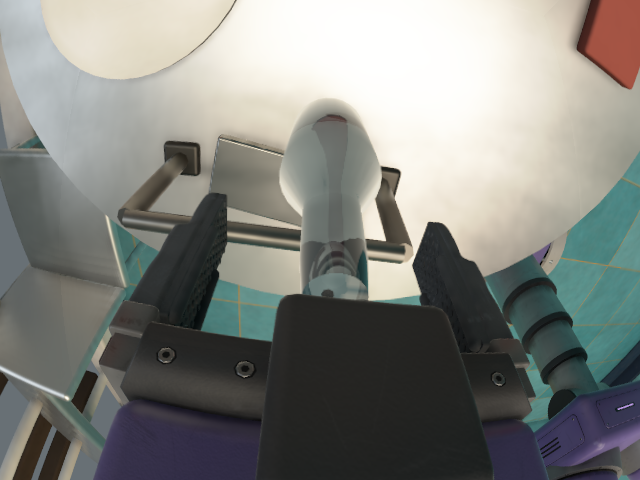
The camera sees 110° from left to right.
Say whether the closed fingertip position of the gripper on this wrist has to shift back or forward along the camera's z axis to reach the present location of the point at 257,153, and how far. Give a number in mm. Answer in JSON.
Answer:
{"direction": "forward", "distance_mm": 167}

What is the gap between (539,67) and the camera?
27.0cm

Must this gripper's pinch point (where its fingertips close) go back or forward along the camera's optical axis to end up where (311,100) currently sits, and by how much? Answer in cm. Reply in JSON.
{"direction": "forward", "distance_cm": 14.9}

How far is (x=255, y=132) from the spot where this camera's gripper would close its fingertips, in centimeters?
21.1

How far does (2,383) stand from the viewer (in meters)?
1.659

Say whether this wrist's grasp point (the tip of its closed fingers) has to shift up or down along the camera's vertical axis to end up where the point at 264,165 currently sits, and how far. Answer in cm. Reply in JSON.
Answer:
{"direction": "up", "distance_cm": 7.3}

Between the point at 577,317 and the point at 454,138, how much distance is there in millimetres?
2106

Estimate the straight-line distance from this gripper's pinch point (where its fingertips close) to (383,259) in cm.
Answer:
9.9

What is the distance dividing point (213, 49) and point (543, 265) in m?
1.116

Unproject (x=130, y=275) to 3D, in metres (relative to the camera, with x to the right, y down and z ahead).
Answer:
(-0.941, 0.176, 1.459)

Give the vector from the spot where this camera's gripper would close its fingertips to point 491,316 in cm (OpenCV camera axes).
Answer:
(5.6, 3.0, -5.6)

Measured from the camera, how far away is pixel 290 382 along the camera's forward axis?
4.1 centimetres

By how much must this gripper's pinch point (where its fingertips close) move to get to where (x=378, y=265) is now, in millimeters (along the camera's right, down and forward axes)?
(73, 37, 267)

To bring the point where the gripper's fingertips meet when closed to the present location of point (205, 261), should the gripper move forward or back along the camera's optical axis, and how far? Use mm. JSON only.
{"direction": "back", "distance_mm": 46}

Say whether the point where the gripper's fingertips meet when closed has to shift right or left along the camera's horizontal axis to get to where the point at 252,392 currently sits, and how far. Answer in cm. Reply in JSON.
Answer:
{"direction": "left", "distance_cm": 1.6}

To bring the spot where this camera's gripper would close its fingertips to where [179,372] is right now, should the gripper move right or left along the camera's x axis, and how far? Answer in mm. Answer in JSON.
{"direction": "left", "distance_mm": 32}

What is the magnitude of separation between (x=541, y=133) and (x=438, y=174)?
0.461ft

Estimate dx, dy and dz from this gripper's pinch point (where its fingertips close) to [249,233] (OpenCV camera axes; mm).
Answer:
(-54, -1, 77)

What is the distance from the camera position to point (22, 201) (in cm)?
66.7

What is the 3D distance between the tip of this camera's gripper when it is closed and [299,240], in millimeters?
81
